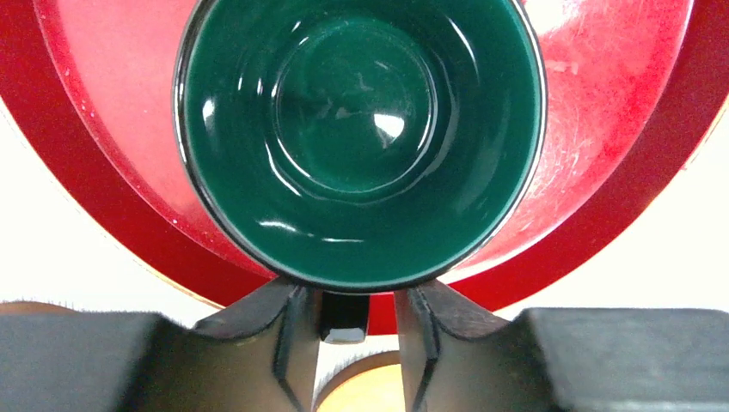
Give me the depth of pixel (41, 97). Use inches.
5.9 in
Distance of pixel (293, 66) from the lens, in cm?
12.9 cm
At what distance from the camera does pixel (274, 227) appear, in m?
0.106 m
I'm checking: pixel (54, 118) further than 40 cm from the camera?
no
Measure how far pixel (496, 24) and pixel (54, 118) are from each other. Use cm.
17.4 cm
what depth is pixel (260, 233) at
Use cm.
10.0 cm
